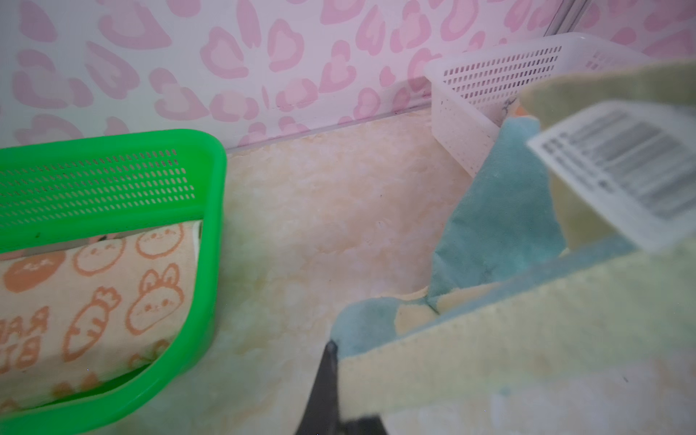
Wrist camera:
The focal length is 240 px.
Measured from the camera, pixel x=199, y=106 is 15.2 inches away.
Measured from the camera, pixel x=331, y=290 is 10.9 inches away.
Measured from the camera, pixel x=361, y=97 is 18.5 inches away.
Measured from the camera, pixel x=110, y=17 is 11.3 inches away.
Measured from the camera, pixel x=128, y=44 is 12.1 inches away.
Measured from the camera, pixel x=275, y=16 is 13.4 inches away.
